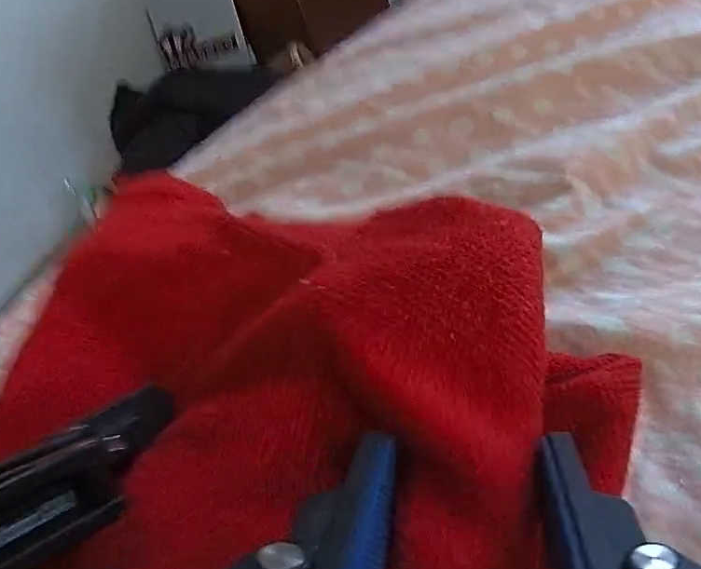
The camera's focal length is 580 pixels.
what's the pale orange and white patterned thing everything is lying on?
a sheet or bedspread
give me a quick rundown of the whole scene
A crumpled red fabric item lies on a peach and white patterned sheet, with dark gripper parts reaching in from the bottom. Behind it there's a dark bundle near a pale wall, and a white box-like thing with dark lettering at the top. The shot is a bit blurry.
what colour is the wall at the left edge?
pale bluish grey
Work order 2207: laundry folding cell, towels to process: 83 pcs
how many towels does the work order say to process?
83 pcs
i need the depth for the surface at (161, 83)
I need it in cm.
151.8 cm
